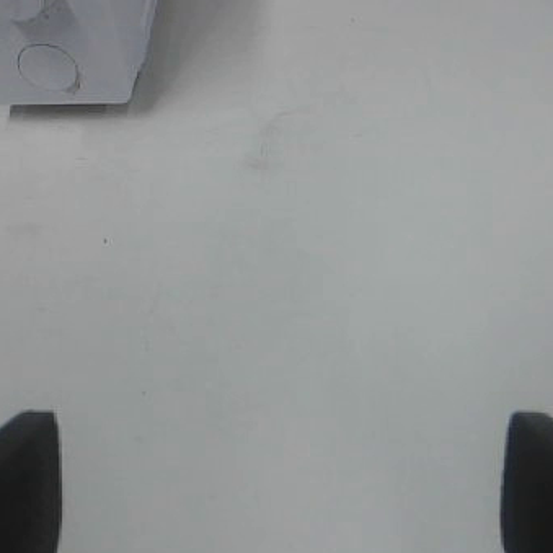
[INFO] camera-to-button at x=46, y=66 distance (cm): 50
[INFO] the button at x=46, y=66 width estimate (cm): 4
